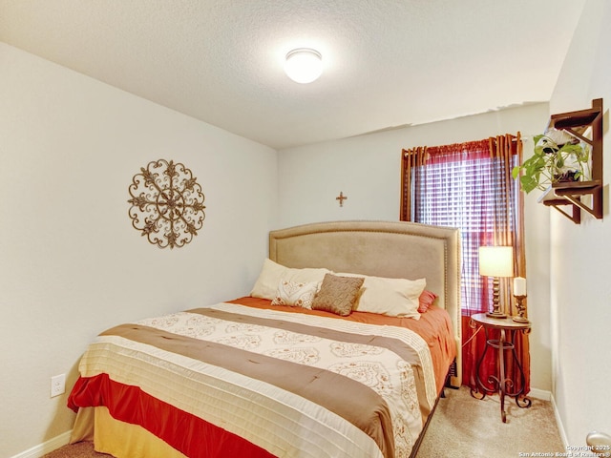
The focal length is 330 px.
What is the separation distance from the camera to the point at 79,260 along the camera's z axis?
226 cm

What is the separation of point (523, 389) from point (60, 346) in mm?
3520

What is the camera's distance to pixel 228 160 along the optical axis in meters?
3.52

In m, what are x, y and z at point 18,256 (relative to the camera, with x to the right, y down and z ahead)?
(-1.74, 0.16, 1.98)

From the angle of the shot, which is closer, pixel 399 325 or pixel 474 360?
pixel 399 325

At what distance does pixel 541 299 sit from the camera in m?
2.75

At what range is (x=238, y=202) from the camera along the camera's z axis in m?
3.62

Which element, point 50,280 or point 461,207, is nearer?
point 50,280

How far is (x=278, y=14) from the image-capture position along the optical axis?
1.67 meters

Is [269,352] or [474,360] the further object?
[474,360]

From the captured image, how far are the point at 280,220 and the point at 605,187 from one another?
3.29 meters

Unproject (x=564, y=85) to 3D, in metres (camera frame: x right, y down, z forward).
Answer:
(1.64, -0.91, 2.07)

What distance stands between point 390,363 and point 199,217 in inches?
87.6

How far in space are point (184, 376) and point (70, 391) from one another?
1204mm

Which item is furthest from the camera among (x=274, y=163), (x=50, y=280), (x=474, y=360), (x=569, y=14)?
(x=274, y=163)

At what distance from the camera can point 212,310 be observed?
2.78 m

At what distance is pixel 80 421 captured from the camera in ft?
7.02

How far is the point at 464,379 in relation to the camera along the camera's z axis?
2992 millimetres

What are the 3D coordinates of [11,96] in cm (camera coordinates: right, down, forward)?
(-177, -80, 197)

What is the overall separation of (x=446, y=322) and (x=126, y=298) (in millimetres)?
2580

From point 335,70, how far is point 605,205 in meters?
1.67

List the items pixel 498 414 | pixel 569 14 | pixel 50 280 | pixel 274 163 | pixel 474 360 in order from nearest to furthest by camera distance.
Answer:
1. pixel 569 14
2. pixel 50 280
3. pixel 498 414
4. pixel 474 360
5. pixel 274 163

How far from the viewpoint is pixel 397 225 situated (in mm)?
3211
